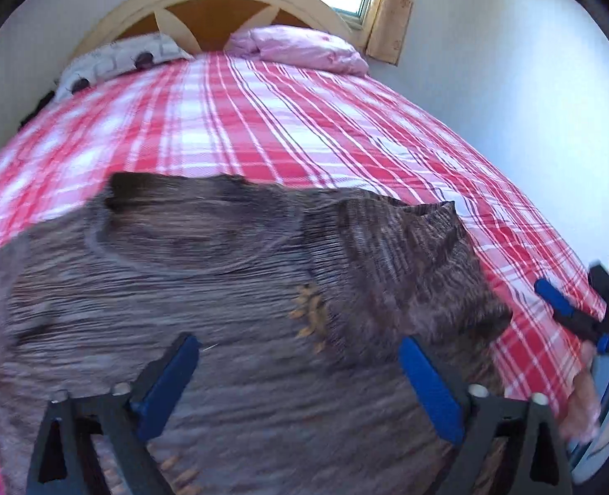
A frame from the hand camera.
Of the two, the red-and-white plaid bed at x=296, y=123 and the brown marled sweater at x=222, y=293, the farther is the red-and-white plaid bed.
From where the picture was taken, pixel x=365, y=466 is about 0.100 m away.
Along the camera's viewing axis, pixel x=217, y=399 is 0.113 m out.
